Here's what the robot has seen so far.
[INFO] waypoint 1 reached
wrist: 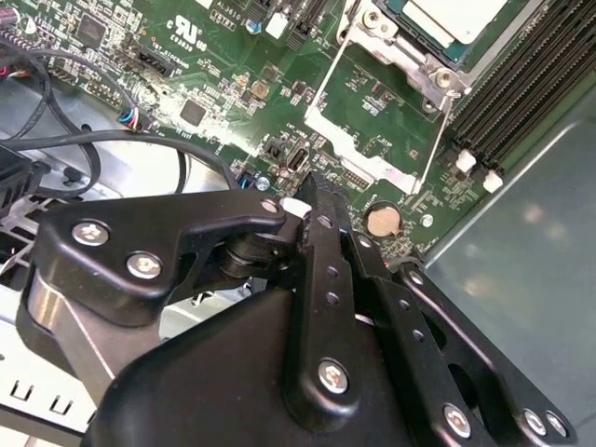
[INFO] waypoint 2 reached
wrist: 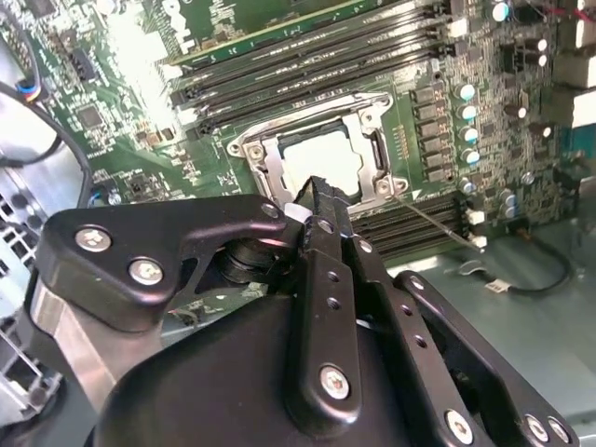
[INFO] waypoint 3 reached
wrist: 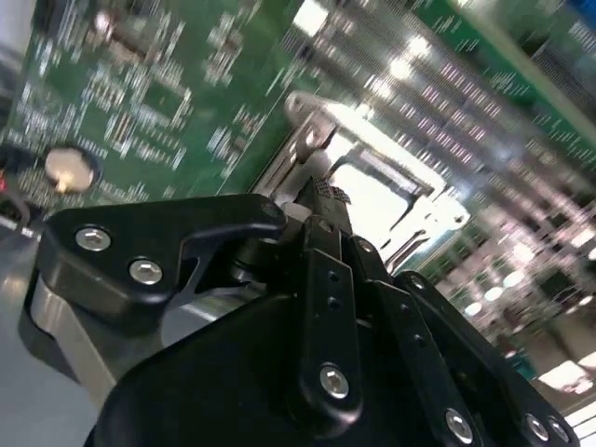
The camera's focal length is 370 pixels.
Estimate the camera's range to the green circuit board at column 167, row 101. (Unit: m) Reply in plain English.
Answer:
It's 0.149 m away.
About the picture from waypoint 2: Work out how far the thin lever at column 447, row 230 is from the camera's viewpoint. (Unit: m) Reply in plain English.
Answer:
Its depth is about 0.255 m.
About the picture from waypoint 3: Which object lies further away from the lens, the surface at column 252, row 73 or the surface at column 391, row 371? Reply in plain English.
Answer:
The more distant is the surface at column 252, row 73.
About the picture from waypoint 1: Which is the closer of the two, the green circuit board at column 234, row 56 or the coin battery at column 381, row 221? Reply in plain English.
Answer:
Pretty sure it's the green circuit board.
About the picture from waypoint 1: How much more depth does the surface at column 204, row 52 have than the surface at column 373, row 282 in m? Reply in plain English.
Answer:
It's 0.078 m deeper.
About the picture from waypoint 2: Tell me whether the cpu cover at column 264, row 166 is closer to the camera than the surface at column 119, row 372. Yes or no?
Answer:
No.
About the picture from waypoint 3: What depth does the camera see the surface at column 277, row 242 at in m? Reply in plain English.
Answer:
Approximately 0.110 m.
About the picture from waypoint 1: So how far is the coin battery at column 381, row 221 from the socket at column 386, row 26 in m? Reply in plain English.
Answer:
The distance is about 0.102 m.
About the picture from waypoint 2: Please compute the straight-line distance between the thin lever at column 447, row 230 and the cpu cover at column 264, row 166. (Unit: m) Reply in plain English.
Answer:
0.133 m
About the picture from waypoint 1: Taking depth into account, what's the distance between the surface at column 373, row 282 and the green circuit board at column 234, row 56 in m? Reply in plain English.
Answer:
It comes to 0.136 m.
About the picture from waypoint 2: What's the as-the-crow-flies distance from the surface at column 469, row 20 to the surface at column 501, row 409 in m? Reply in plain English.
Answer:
It comes to 0.195 m.
